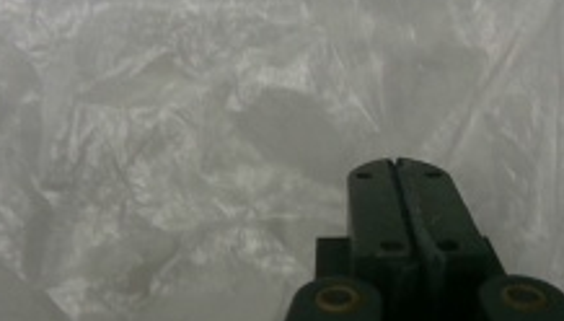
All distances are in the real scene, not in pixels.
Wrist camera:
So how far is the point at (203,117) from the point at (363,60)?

Around 35 mm.

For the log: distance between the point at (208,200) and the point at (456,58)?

Around 59 mm.

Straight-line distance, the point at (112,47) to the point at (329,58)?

Around 45 mm.

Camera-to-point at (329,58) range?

Around 117 mm.

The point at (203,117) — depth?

Around 117 mm.

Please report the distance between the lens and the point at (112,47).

Around 122 mm.

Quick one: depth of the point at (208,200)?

Around 115 mm.

